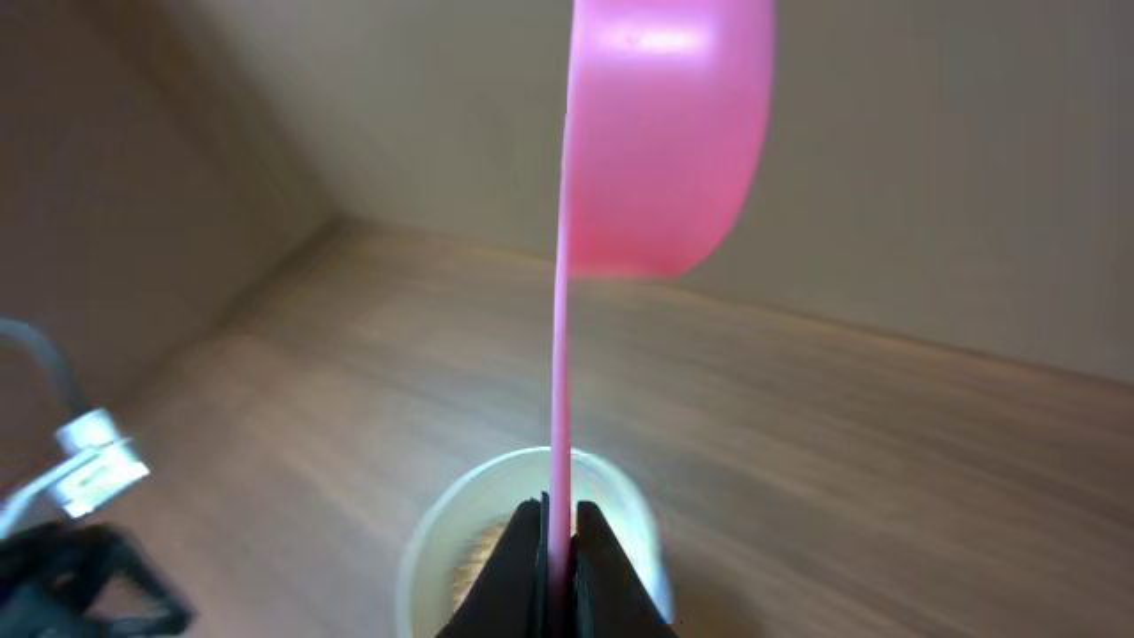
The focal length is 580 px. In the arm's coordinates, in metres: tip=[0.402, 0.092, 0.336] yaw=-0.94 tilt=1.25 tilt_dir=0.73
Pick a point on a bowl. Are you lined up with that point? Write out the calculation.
Bowl: pixel (426, 530)
Spot straight below the gripper: below the image
Error right in the image ≈ -0.176 m
Error up in the image ≈ 0.141 m
Image right, in the arm's axes = (cos(yaw), sin(yaw)) = (cos(-0.94), sin(-0.94)) = (0.590, -0.808)
Image up, in the arm's axes = (-sin(yaw), cos(yaw)) = (0.808, 0.590)
Move = error right * image right + error up * image up = -0.176 * (0.590, -0.808) + 0.141 * (0.808, 0.590) = (0.010, 0.225) m
New position = tip + move = (0.402, 0.092) + (0.010, 0.225) = (0.412, 0.317) m
Length of the move = sqrt(0.010^2 + 0.225^2) = 0.225 m
Lined up (within 0.02 m)? 0.225 >= 0.02, so no
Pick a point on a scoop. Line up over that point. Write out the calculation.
Scoop: pixel (665, 132)
Spot straight below the gripper: below the image
Error right in the image ≈ 0.031 m
Error up in the image ≈ 0.053 m
Image right, in the arm's axes = (cos(yaw), sin(yaw)) = (cos(-0.94), sin(-0.94)) = (0.590, -0.808)
Image up, in the arm's axes = (-sin(yaw), cos(yaw)) = (0.808, 0.590)
Move = error right * image right + error up * image up = 0.031 * (0.590, -0.808) + 0.053 * (0.808, 0.590) = (0.061, 0.006) m
New position = tip + move = (0.402, 0.092) + (0.061, 0.006) = (0.463, 0.098) m
Length of the move = sqrt(0.061^2 + 0.006^2) = 0.061 m
Lined up to begin with (within 0.02 m)? 0.061 >= 0.02, so no
